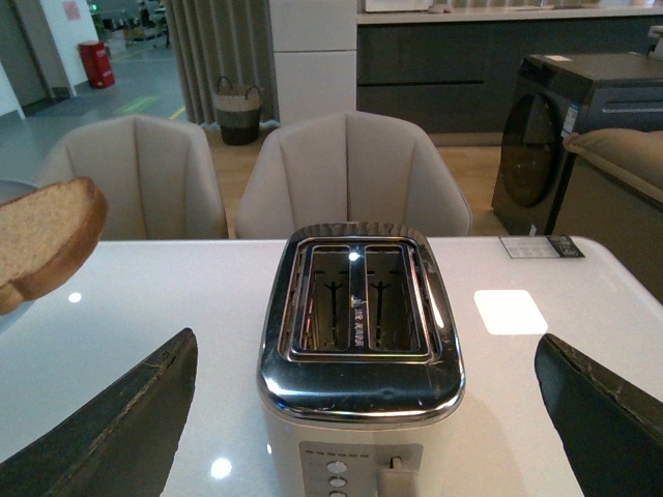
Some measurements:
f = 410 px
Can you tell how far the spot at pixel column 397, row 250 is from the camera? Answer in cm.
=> about 41.7 cm
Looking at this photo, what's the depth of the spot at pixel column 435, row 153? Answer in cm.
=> about 89.1 cm
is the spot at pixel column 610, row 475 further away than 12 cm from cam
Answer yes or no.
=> no
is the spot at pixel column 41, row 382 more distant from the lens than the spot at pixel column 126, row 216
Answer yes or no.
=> no
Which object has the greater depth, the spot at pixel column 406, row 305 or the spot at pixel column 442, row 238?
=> the spot at pixel column 442, row 238
